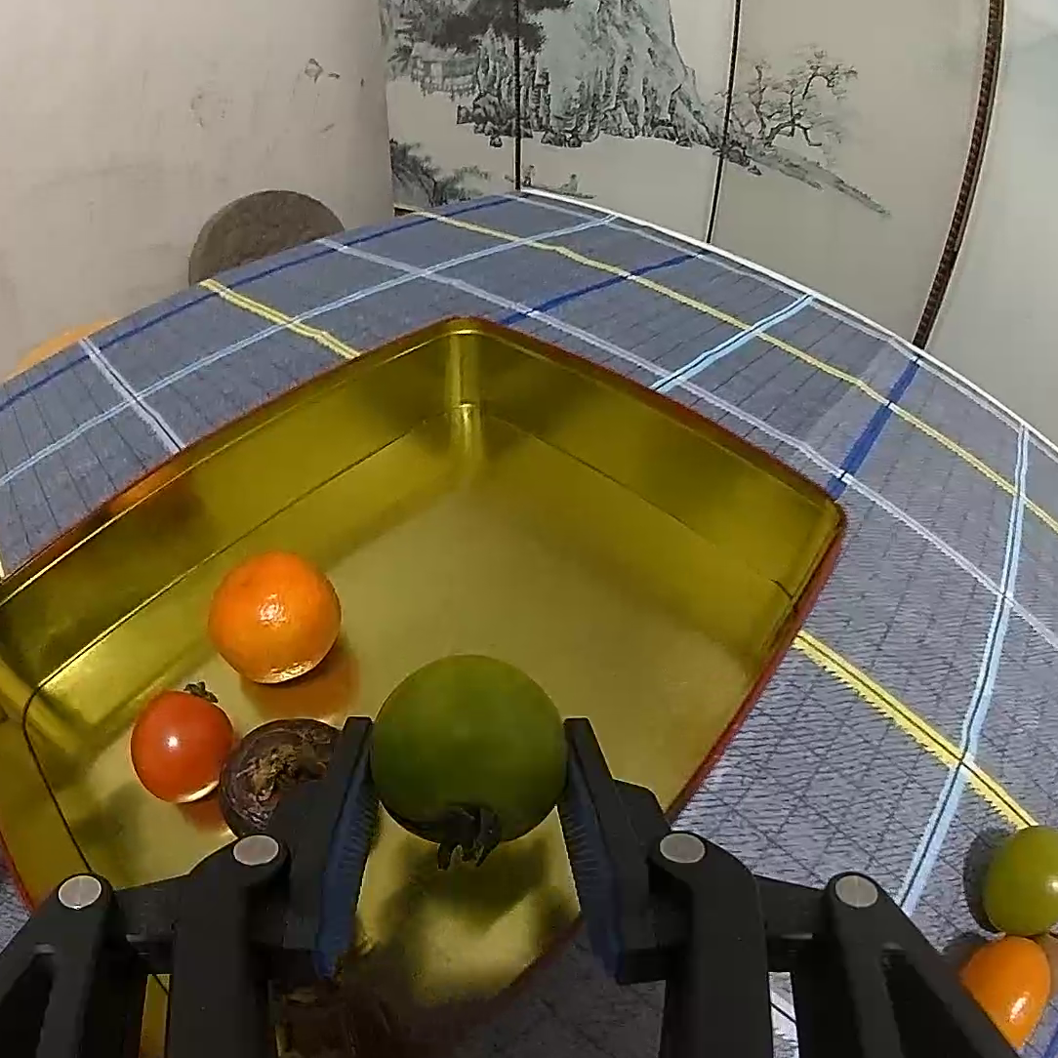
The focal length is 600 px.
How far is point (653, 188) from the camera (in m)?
0.932
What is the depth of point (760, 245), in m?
0.795
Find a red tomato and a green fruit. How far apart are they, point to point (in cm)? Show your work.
Red tomato: at (183, 735), depth ≈ 14.1 cm
Green fruit: at (466, 739), depth ≈ 10.2 cm
Difference in the image plane ≈ 7.4 cm
Depth difference = 14.1 - 10.2 = 3.9 cm
Distance = √(difference in the image plane² + depth difference²) = √(7.4² + 3.9²) = 8.4 cm
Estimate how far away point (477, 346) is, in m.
0.239
